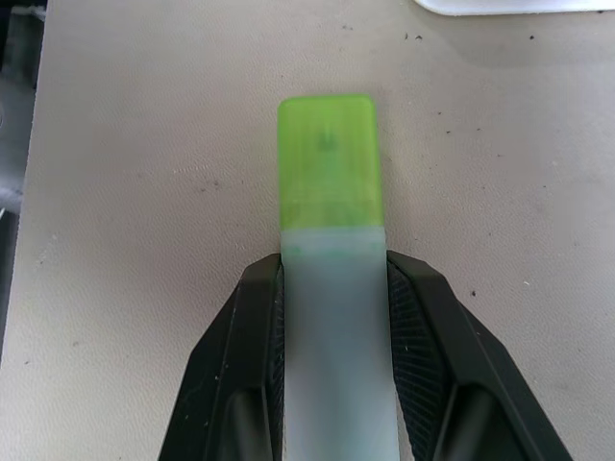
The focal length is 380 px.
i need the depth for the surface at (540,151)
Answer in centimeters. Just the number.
10.8
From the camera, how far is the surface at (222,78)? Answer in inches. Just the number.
4.3
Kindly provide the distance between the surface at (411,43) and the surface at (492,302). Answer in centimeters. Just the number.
7.8
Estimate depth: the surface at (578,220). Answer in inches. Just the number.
4.1
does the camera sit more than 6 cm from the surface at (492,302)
yes
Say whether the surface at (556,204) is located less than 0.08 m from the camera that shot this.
no
